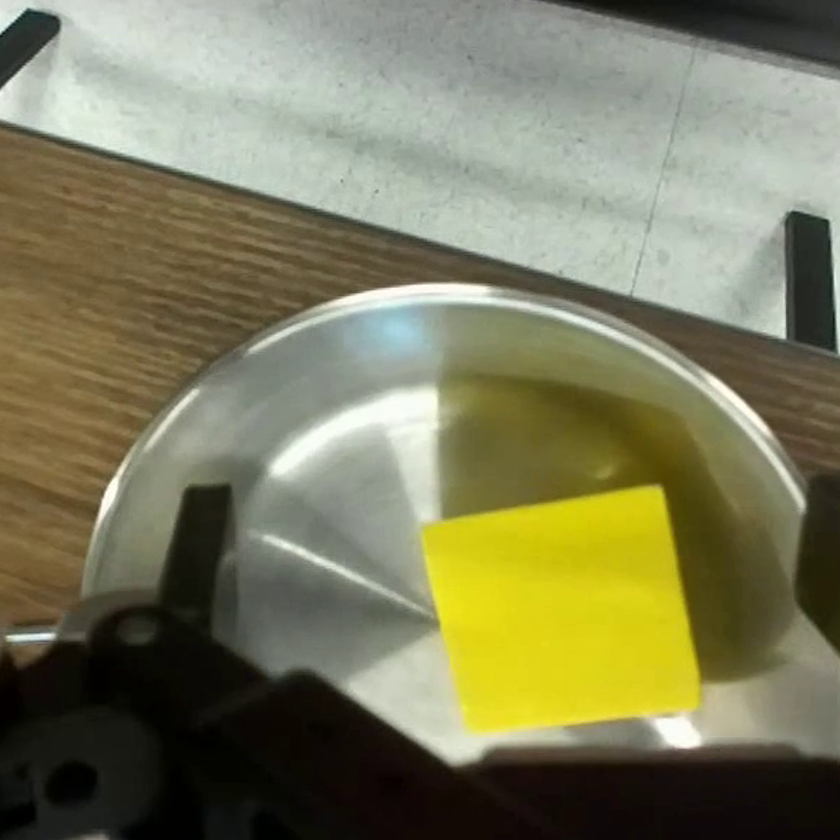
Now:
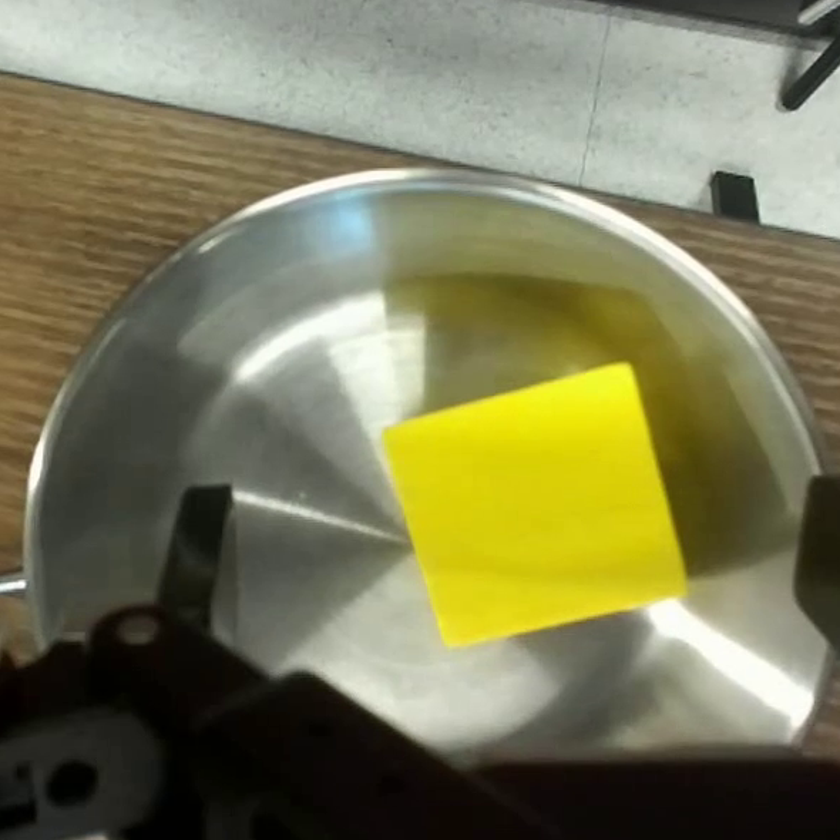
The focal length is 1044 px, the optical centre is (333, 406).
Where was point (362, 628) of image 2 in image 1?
[386, 693]
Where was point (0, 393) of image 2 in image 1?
[69, 447]
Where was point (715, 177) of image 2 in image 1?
[790, 216]
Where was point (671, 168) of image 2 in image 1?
[745, 204]
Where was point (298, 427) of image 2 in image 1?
[344, 504]
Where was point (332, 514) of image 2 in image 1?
[364, 577]
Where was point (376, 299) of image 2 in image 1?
[429, 392]
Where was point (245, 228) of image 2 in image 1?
[308, 325]
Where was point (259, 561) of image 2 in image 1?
[298, 625]
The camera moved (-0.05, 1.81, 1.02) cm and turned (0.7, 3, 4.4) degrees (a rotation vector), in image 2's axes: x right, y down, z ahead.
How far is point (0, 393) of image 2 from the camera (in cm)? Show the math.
In image 1: (69, 447)
Lens distortion: small
Without the rotation = (69, 447) rotated by (-0.7, -3, -4.4) degrees = (14, 483)
Disparity in y = 483 - 393 = 90 px
Pixels from centre = 483 - 406 = 77 px
Depth = (focal length * move down - pixels from centre * move ahead) / disparity = (1044 * 1.81 - 77 * 1.02) / 90 = (1889.64 - 78.54) / 90 = 1811.1 / 90 = 20.1 cm
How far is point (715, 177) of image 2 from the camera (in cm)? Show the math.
In image 1: (790, 216)
Lens distortion: small
Without the rotation = (790, 216) rotated by (-0.7, -3, -4.4) degrees = (710, 201)
Disparity in y = 201 - 177 = 24 px
Pixels from centre = 201 - 406 = -205 px
Depth = (focal length * move down - pixels from centre * move ahead) / disparity = (1044 * 1.81 - (-205) * 1.02) / 24 = (1889.64 - (-209.1)) / 24 = 2098.74 / 24 = 87.4 cm
